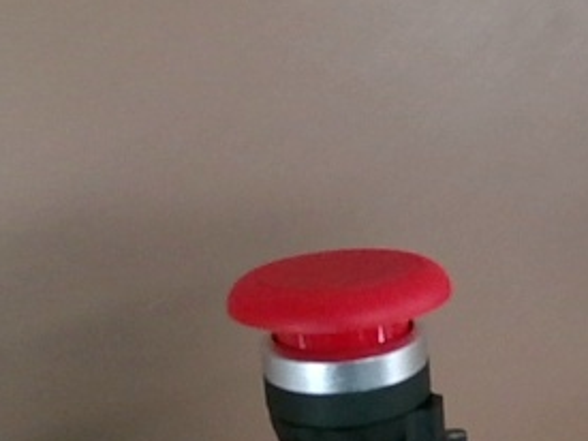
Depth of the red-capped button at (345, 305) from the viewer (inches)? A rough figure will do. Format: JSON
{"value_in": 5}
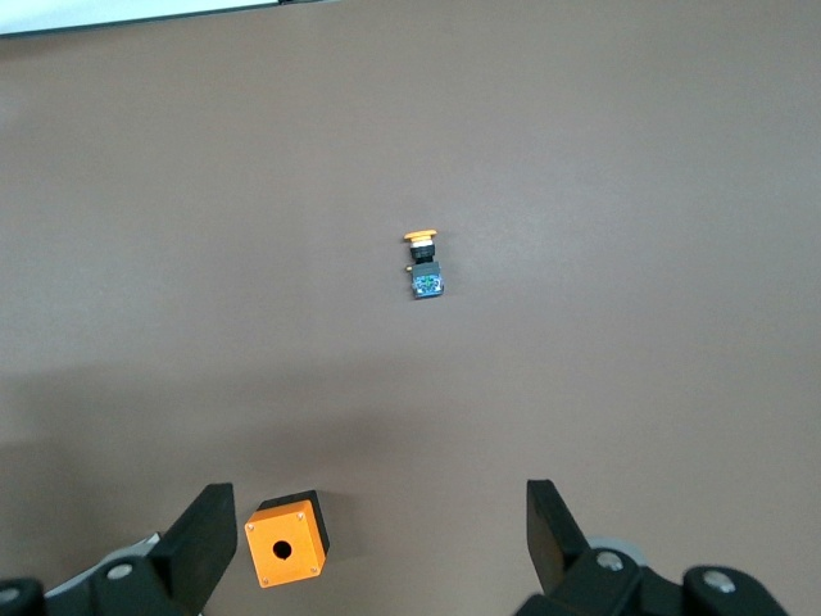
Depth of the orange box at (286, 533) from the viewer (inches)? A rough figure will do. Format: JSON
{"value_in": 22}
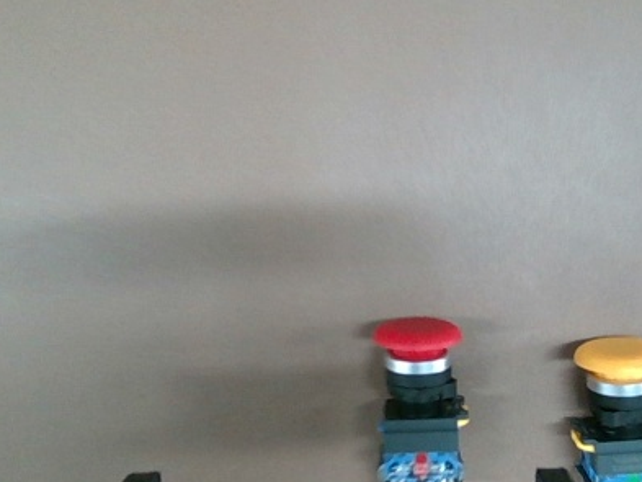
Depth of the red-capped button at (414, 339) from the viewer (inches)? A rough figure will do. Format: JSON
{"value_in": 11}
